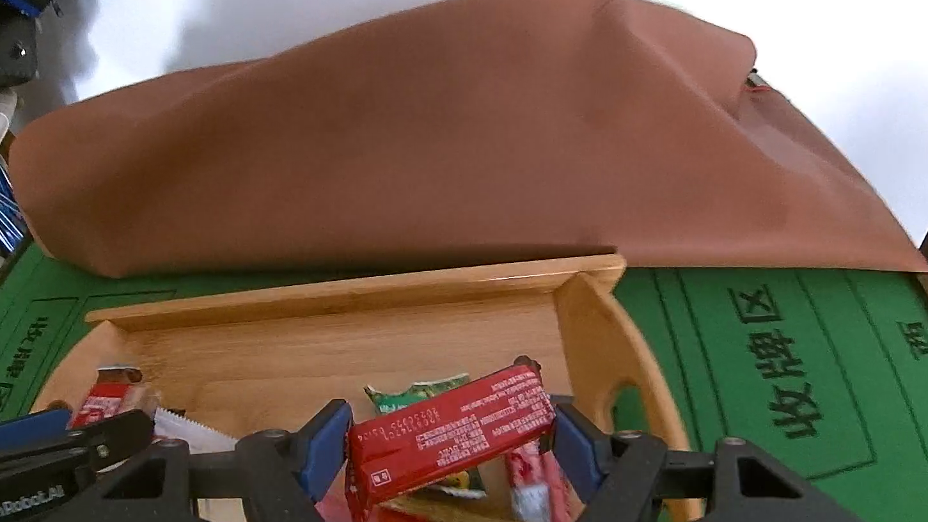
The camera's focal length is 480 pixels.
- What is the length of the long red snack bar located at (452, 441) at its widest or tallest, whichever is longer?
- About 0.063 meters, I think.
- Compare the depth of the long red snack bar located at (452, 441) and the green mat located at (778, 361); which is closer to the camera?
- The long red snack bar is in front.
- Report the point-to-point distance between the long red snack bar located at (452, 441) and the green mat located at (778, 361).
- Around 0.215 meters.
